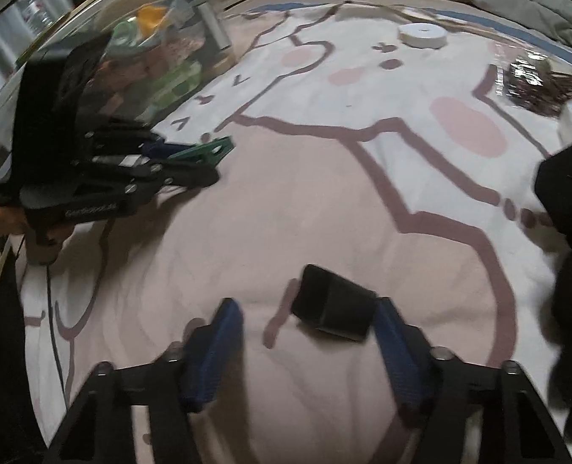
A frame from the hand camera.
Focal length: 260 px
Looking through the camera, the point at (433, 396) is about 5.5 cm away.
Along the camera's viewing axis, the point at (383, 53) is 18.3 cm out.
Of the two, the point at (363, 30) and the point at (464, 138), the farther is the point at (363, 30).
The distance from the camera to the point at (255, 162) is 15.6 cm.
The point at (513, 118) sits 11.4 cm from the camera.
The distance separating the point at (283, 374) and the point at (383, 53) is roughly 25.2 cm.
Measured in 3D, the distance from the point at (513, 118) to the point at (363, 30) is 19.5 cm.
